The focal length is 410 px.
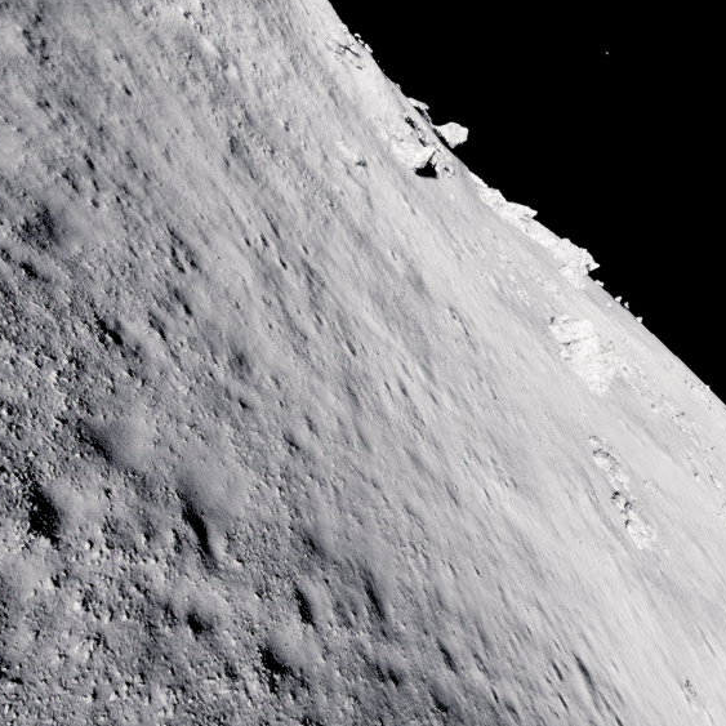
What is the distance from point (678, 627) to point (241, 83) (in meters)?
32.8

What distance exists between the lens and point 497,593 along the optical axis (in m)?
11.9

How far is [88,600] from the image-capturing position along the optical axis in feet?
14.8

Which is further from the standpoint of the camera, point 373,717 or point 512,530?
point 512,530

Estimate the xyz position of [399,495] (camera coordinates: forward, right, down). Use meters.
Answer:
(11.04, 0.96, 3.58)

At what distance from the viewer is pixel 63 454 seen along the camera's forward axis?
521 cm

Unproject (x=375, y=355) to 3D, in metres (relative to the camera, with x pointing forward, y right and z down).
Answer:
(15.07, 0.45, -0.27)

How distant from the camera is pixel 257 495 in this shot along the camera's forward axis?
7321 mm

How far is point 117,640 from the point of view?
14.7 ft

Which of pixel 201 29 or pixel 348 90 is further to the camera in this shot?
pixel 348 90

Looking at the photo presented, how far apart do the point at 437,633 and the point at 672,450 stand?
3307 centimetres

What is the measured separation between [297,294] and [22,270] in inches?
308

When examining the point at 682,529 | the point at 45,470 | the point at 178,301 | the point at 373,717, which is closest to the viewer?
the point at 45,470

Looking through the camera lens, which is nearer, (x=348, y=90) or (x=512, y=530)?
(x=512, y=530)

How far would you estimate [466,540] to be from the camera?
1233cm

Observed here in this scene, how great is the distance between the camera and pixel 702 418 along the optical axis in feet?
137

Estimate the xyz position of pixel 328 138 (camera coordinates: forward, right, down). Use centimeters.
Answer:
(2536, -214, -1359)

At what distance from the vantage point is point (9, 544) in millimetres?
4263

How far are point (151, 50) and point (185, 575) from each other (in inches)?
698

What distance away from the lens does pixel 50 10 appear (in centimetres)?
1136

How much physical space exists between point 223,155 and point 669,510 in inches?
1256

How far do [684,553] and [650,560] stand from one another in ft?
16.5

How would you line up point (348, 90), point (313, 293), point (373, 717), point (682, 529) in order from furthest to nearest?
point (348, 90) > point (682, 529) > point (313, 293) > point (373, 717)
